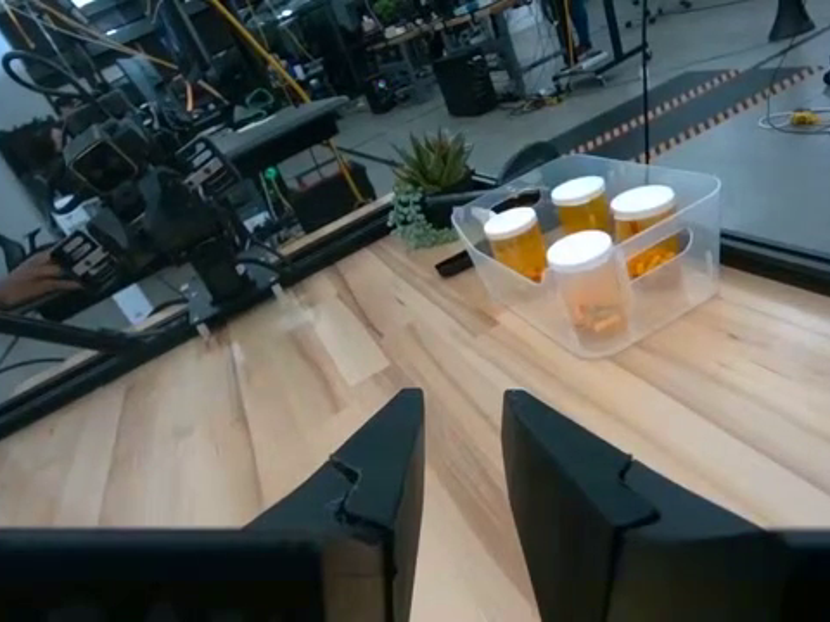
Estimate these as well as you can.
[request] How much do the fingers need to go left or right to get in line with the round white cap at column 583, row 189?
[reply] right: 12.7cm
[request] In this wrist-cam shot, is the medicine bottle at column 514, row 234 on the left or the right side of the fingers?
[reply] right
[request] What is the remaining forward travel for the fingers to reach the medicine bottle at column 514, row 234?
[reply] ~36.5cm
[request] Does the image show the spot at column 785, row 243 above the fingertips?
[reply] yes
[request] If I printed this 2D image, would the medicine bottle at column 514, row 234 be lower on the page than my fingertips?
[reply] no
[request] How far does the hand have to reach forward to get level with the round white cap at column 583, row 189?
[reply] ~38.4cm
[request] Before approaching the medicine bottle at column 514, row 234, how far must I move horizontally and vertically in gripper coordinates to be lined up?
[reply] right: 6.7cm; down: 4.5cm
